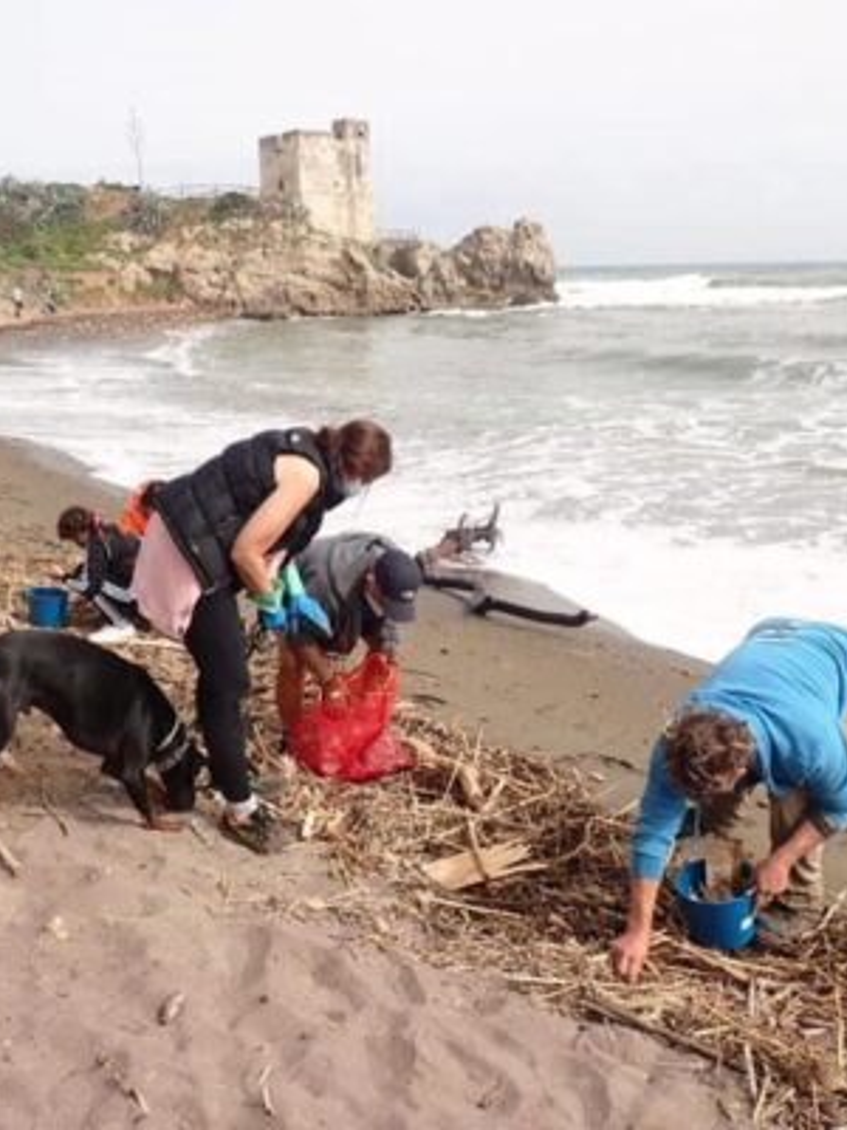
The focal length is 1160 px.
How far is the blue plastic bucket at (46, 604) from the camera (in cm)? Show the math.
Opposite edges: (25, 606), (68, 606)
Physical span: about 23.7 cm
Apparent span = 68 - 25 = 43 px
Distance from the camera = focal length * physical span / apparent span = 1160 * 23.7 / 43 = 639.3 cm
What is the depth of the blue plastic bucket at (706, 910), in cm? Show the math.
Opposite edges: (703, 859), (703, 946)
Physical span: about 28.8 cm
Apparent span = 946 - 859 = 87 px
Distance from the camera = focal length * physical span / apparent span = 1160 * 28.8 / 87 = 384.0 cm
